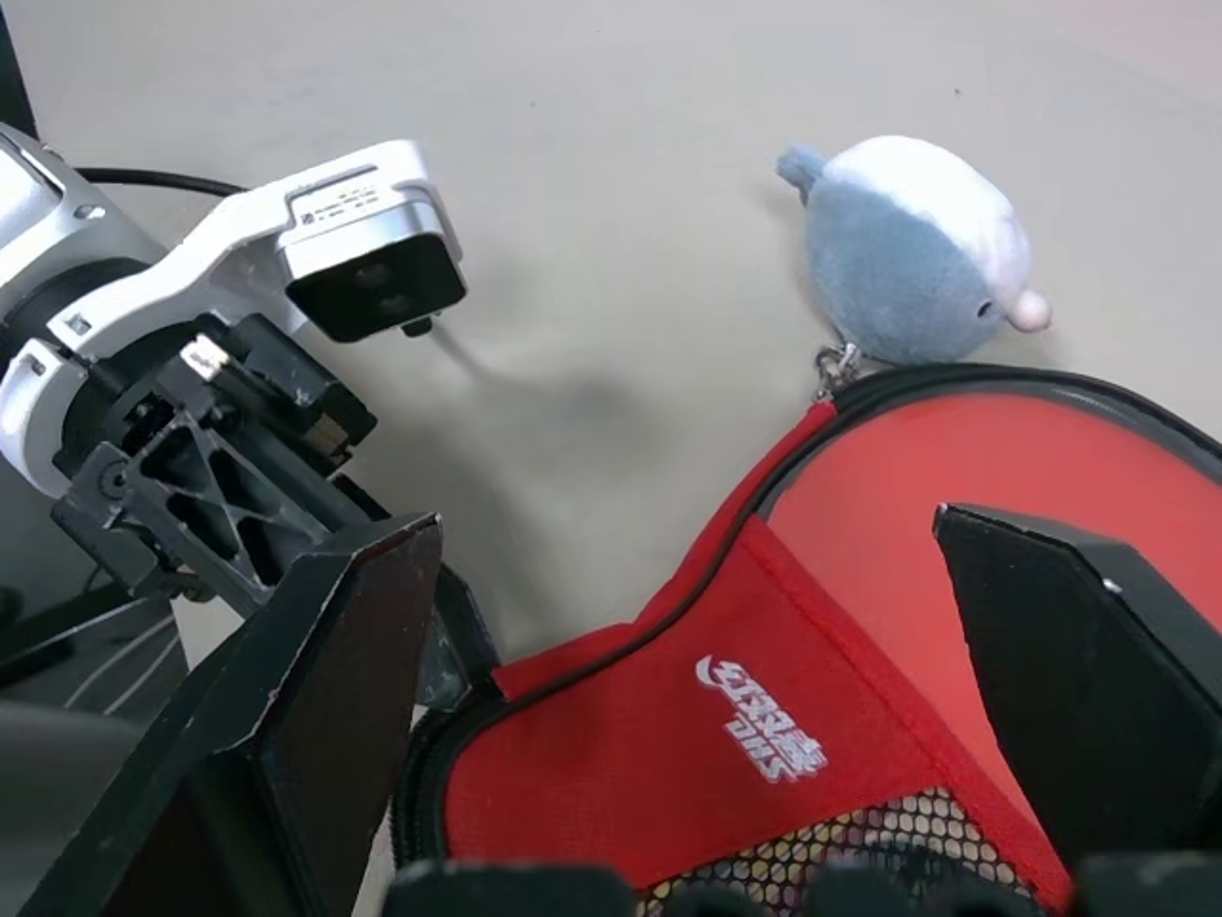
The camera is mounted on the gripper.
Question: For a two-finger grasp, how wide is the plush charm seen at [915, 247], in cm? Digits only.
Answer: 6.3

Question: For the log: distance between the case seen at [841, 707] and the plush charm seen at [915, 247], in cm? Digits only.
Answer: 12.9

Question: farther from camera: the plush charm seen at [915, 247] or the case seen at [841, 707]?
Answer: plush charm

